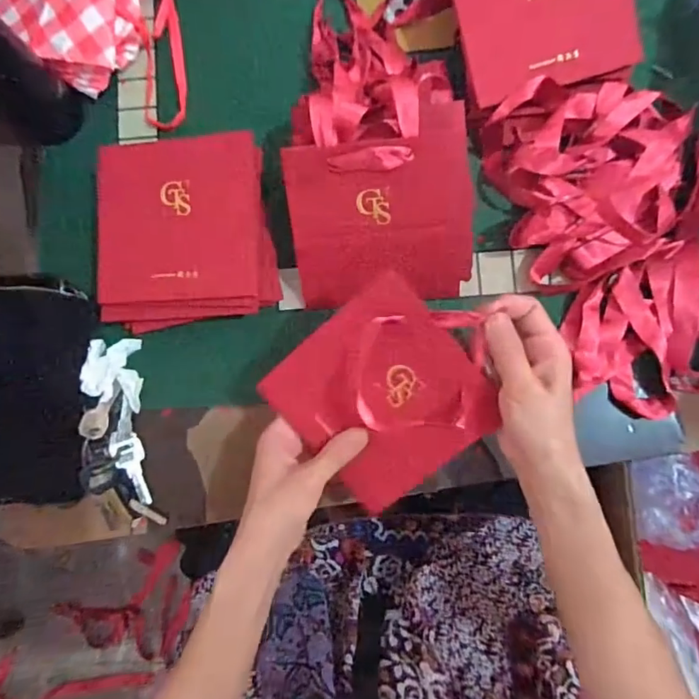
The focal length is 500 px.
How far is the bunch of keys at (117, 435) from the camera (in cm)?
45.6
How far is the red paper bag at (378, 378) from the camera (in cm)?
37.4
